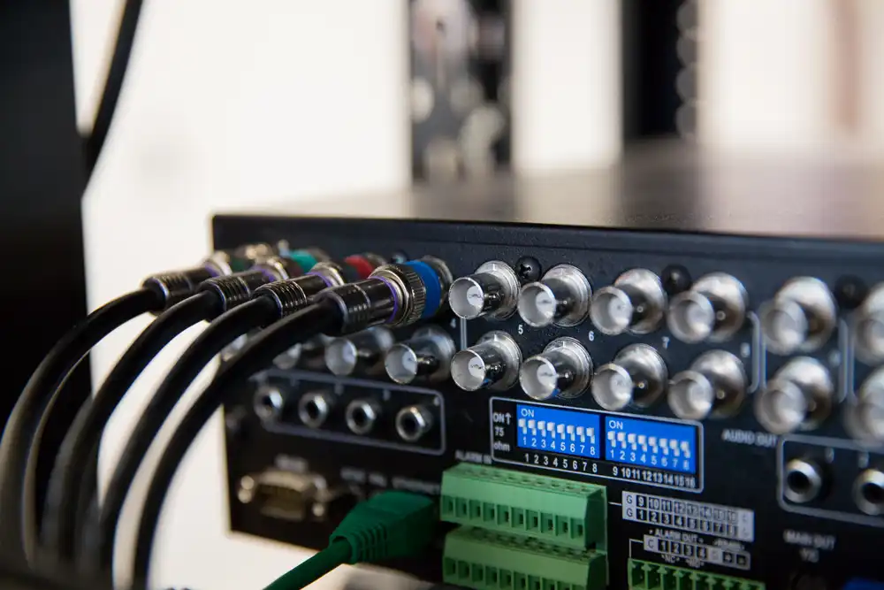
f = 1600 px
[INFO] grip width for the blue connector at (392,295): 0.014 metres.
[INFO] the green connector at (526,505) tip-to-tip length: 0.037 metres.
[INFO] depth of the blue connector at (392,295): 0.349 metres.
